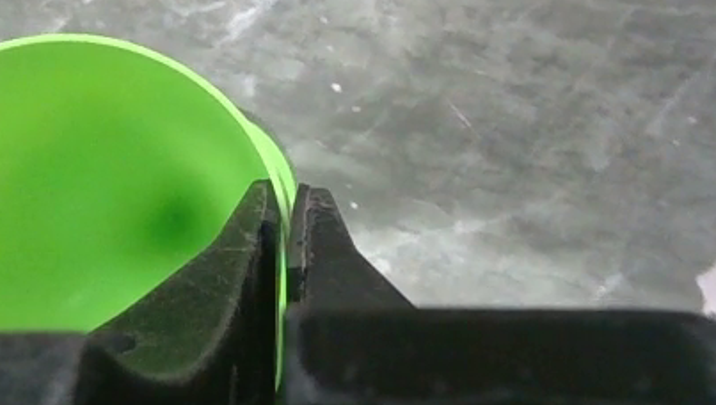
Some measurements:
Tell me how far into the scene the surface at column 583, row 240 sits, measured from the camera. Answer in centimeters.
27.5 centimeters.
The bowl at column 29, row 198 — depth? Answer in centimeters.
16.9 centimeters.
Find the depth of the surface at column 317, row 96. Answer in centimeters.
28.9 centimeters.
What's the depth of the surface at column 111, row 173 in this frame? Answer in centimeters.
18.2 centimeters.
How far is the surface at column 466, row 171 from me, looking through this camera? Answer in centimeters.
28.1 centimeters.
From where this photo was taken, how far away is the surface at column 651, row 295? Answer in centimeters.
27.2 centimeters.
